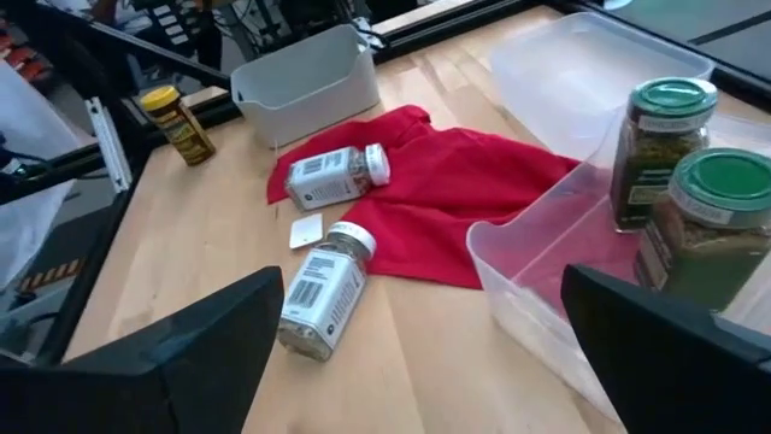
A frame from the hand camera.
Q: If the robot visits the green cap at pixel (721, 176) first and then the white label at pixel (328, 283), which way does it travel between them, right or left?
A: Left
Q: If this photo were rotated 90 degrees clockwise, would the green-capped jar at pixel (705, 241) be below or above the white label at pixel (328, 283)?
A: Below
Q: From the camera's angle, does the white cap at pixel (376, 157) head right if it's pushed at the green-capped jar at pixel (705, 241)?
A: Yes
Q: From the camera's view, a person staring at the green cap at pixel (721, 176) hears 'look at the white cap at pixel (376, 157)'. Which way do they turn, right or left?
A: Left
